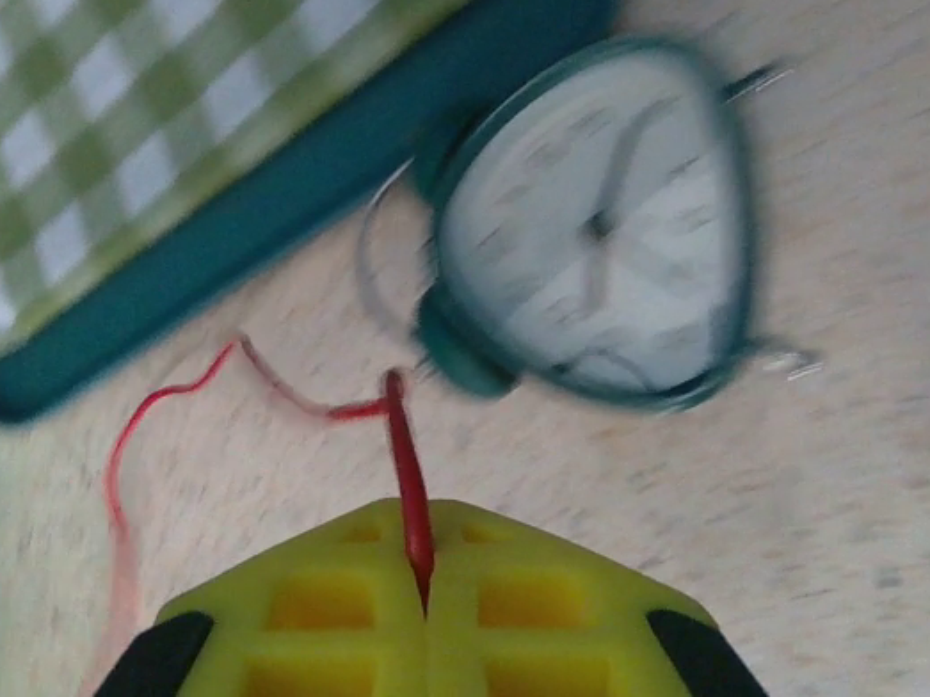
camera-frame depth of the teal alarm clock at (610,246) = 6.5 inches
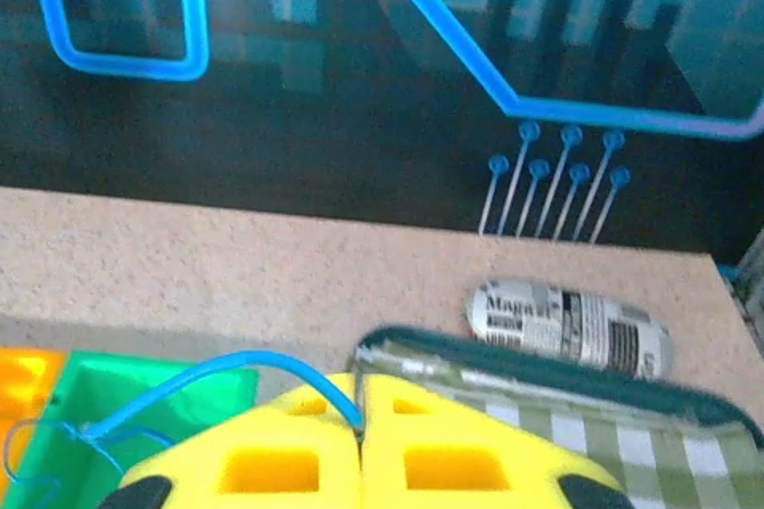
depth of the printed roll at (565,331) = 19.1 inches
